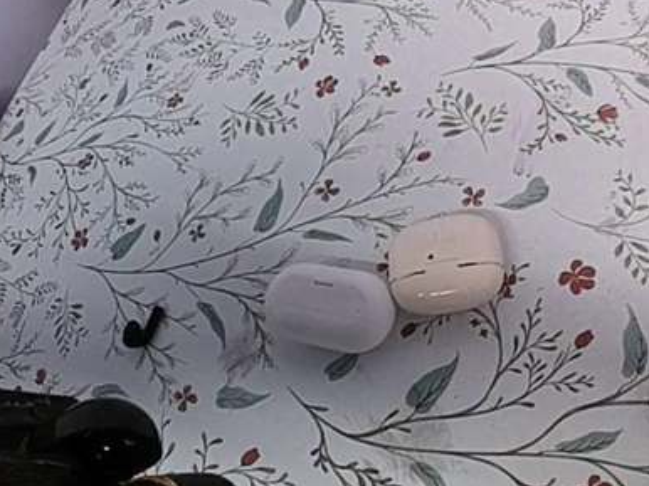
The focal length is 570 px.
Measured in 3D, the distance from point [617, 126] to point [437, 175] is 101 mm.
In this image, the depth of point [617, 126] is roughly 269 mm.
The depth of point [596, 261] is 247 mm.
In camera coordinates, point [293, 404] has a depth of 275 mm.
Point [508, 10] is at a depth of 329 mm.
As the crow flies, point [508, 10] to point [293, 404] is 266 mm.
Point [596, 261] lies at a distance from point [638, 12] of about 164 mm.
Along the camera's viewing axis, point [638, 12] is 292 mm out.
